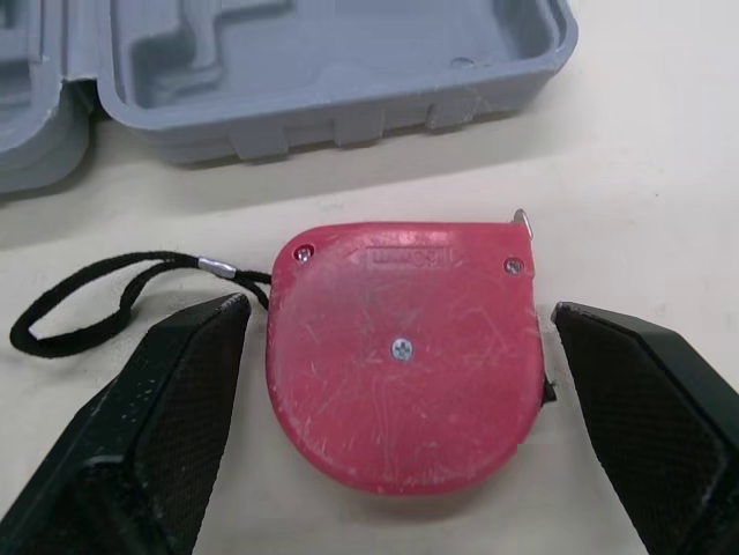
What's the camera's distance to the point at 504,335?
around 3.4 in

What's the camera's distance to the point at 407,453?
around 3.1 in

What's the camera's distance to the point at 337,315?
around 3.4 in

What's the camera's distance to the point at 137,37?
around 4.4 in

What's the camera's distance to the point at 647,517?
around 2.8 in

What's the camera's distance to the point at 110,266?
around 4.3 in

